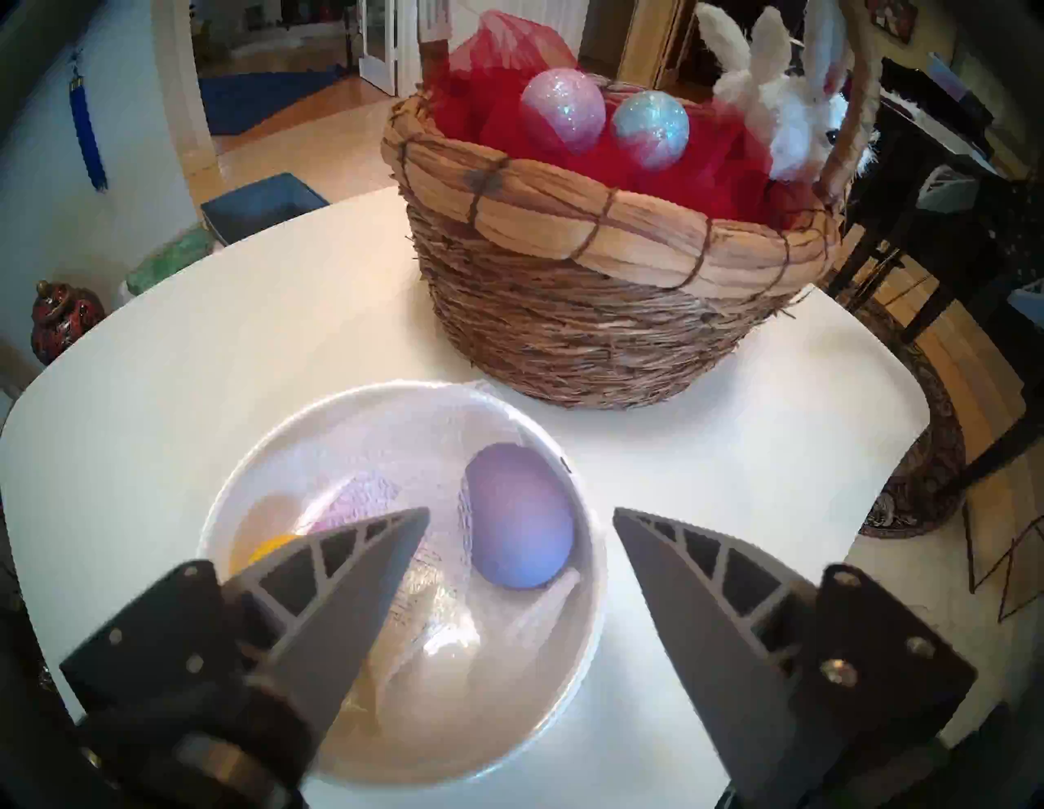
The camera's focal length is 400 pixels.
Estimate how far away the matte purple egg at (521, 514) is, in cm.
15.2
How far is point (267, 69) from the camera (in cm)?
301.4
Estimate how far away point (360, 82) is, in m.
2.94
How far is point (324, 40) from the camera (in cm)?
308.3
